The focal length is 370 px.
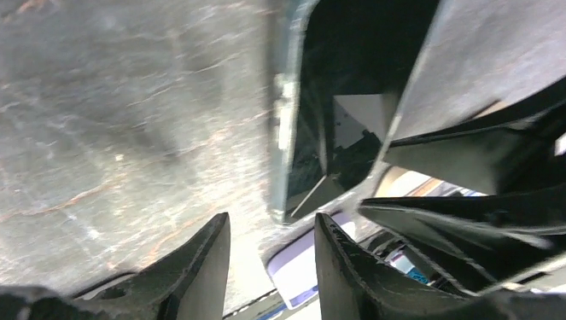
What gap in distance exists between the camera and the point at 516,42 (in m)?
0.256

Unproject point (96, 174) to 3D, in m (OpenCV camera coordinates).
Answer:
(-0.061, 0.005, 0.118)

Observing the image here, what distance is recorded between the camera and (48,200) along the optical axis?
11.4 cm

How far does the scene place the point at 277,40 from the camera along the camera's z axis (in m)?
0.125

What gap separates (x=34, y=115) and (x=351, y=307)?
3.54 inches

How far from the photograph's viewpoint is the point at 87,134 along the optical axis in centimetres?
10.6

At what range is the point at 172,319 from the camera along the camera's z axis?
0.205ft

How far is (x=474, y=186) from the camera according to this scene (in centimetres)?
23.2

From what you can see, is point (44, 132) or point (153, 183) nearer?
point (44, 132)

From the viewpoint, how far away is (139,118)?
11.3 cm

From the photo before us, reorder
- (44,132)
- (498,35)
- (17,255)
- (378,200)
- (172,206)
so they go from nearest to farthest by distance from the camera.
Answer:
(44,132) < (17,255) < (172,206) < (378,200) < (498,35)

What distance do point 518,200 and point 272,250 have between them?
0.514ft

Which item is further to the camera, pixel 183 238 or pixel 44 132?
pixel 183 238

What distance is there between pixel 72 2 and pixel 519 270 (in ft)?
0.652

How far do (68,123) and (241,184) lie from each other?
0.087 m

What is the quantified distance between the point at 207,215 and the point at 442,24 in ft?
0.481

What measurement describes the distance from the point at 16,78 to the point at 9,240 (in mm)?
60

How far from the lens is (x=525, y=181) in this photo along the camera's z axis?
0.676ft

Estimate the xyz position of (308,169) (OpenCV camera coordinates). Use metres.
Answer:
(0.013, 0.005, 0.187)

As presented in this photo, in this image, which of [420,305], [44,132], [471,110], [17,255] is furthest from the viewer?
[471,110]

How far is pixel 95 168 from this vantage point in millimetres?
116

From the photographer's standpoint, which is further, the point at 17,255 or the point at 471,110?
the point at 471,110

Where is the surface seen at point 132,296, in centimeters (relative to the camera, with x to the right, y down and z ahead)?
(-2.8, 2.6, 6.8)
